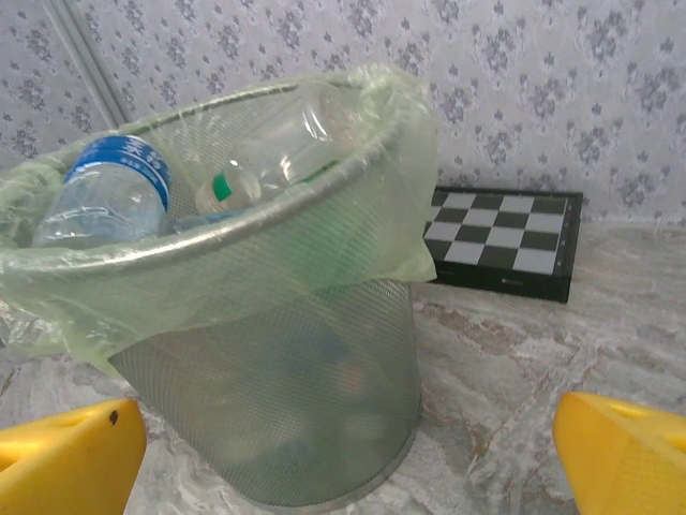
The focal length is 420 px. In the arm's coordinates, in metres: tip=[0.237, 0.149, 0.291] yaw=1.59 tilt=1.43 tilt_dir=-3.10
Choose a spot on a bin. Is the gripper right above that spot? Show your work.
Bin: pixel (269, 354)
Spot straight below the gripper: below the image
Gap right in the image ≈ -0.054 m
Gap up in the image ≈ 0.094 m
Image right, in the arm's axes = (cos(yaw), sin(yaw)) = (cos(1.59), sin(1.59)) = (-0.019, 1.000)
Image up, in the arm's axes = (-sin(yaw), cos(yaw)) = (-1.000, -0.019)
Move = gap right × image right + gap up × image up = -0.054 × (-0.019, 1.000) + 0.094 × (-1.000, -0.019) = (-0.093, -0.056) m
New position = tip + move = (0.237, 0.149) + (-0.093, -0.056) = (0.144, 0.093) m
Length of the move = √((-0.093)² + (-0.056)²) = 0.109 m
Lined up (within 0.02 m)? 0.109 ≥ 0.02, so no
